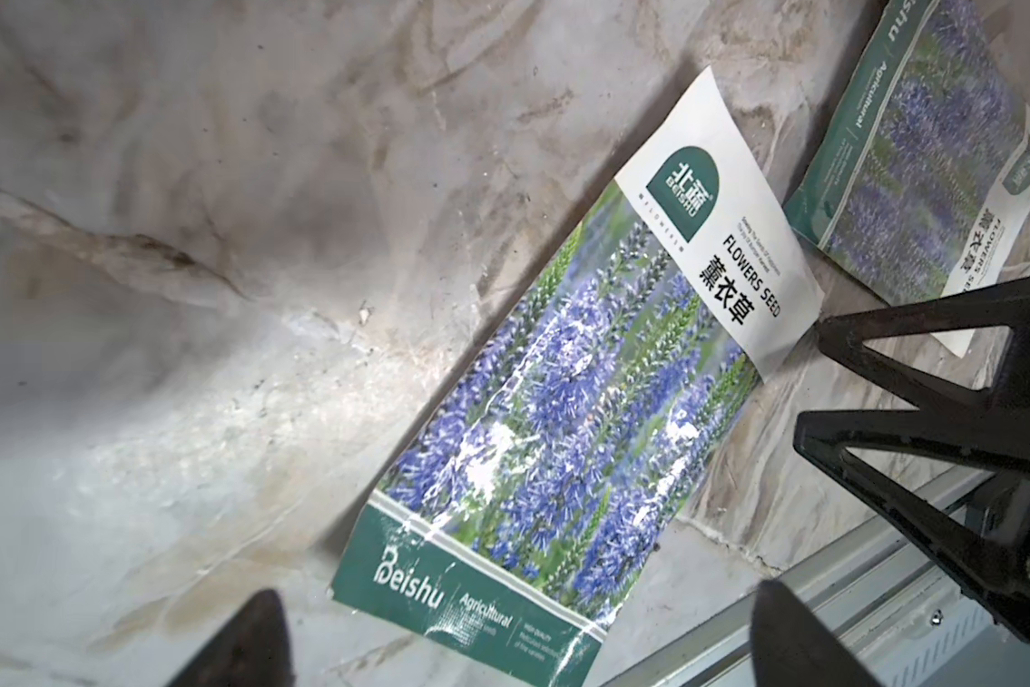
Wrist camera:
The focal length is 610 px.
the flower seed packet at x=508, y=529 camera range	188 mm
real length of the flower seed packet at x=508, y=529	175 mm
